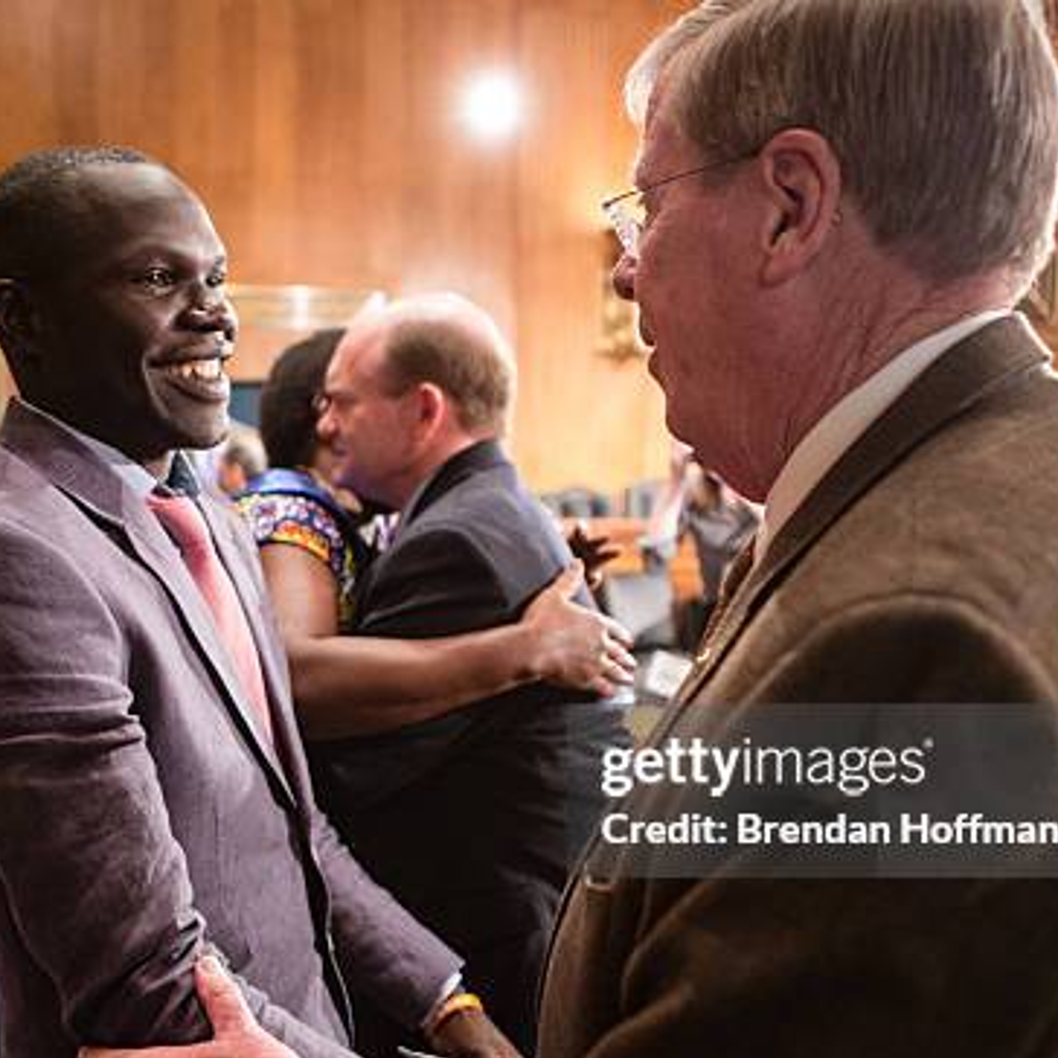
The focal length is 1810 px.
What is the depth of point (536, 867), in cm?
229.4
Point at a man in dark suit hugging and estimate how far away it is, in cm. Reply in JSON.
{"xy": [440, 588], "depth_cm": 227.8}
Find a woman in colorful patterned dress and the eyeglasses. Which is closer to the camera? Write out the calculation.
Woman in colorful patterned dress: pixel (332, 574), depth ≈ 239.8 cm
Eyeglasses: pixel (637, 210), depth ≈ 147.1 cm
Compare the depths: 147.1 < 239.8
Closer: eyeglasses
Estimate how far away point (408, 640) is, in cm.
225.9
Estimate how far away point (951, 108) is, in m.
1.277
